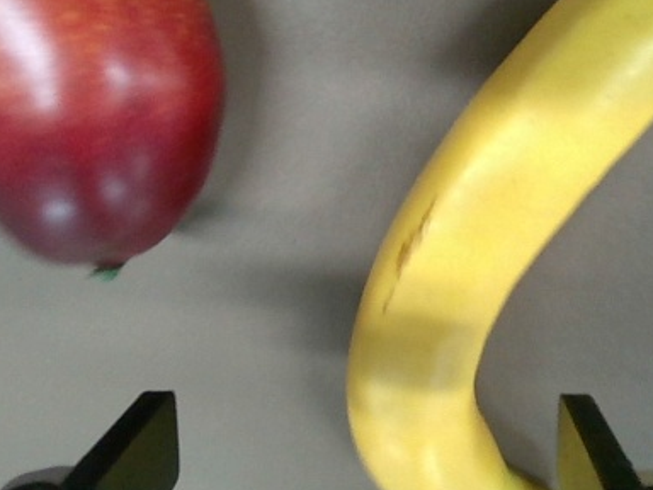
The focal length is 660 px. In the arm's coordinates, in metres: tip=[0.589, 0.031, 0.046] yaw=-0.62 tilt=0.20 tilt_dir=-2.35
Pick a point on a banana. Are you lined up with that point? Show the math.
Banana: at (524, 242)
Where the gripper would land: (372, 391)
Error right in the image: about 0.040 m
Error up in the image: about 0.043 m
Image right, in the arm's axes = (cos(yaw), sin(yaw)) = (cos(-0.62), sin(-0.62)) = (0.814, -0.581)
Image up, in the arm's axes = (-sin(yaw), cos(yaw)) = (0.581, 0.814)
Move = error right * image right + error up * image up = 0.040 * (0.814, -0.581) + 0.043 * (0.581, 0.814) = (0.058, 0.012) m
Goal = tip + move = (0.589, 0.031) + (0.058, 0.012) = (0.647, 0.043) m
Distance to move = sqrt(0.058^2 + 0.012^2) = 0.059 m
Lined up (within 0.02 m)? 0.059 >= 0.02, so no
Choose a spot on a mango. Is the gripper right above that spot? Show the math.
Mango: at (48, 22)
Where the gripper would land: (372, 391)
Error right in the image: about -0.059 m
Error up in the image: about 0.100 m
Image right, in the arm's axes = (cos(yaw), sin(yaw)) = (cos(-0.62), sin(-0.62)) = (0.814, -0.581)
Image up, in the arm's axes = (-sin(yaw), cos(yaw)) = (0.581, 0.814)
Move = error right * image right + error up * image up = -0.059 * (0.814, -0.581) + 0.100 * (0.581, 0.814) = (0.010, 0.116) m
Goal = tip + move = (0.589, 0.031) + (0.010, 0.116) = (0.599, 0.147) m
Distance to move = sqrt(0.010^2 + 0.116^2) = 0.116 m
Lined up (within 0.02 m)? 0.116 >= 0.02, so no
